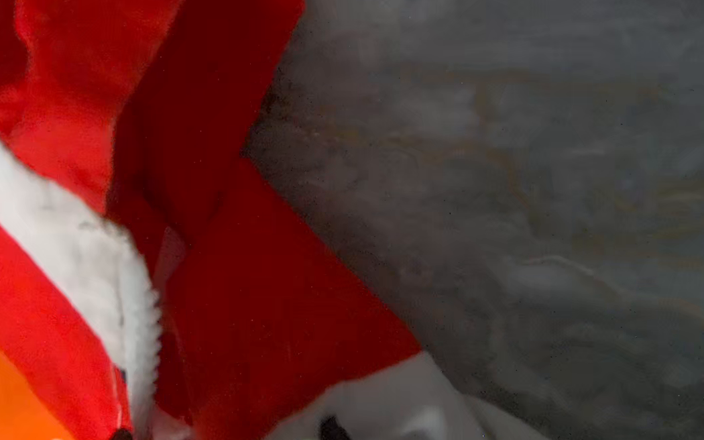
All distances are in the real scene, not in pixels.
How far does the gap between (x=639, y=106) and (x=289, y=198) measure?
0.075 metres

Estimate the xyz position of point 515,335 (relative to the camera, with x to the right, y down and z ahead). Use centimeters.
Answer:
(3.4, 2.4, 11.7)

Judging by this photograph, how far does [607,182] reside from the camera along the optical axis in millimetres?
107

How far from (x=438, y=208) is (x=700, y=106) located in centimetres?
4.7

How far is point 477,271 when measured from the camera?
116 millimetres

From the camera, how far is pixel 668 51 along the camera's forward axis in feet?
0.332

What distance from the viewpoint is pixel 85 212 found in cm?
6.8

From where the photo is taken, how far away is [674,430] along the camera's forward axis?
113 mm

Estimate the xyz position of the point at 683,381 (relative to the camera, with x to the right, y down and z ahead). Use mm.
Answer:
(61, 29, 111)

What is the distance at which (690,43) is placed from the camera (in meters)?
0.100

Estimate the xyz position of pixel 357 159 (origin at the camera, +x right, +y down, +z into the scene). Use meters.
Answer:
(0.000, -0.014, 0.118)

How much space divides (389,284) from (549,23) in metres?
0.064

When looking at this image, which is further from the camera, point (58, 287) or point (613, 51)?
point (613, 51)

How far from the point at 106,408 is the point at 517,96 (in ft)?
0.345

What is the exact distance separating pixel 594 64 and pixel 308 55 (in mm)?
60

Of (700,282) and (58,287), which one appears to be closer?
(58,287)

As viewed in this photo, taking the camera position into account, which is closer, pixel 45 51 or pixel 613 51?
pixel 45 51

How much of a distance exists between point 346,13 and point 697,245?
3.24 inches

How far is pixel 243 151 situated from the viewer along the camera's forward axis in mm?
125

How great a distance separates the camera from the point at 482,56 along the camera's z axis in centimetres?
10.8

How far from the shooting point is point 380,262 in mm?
122
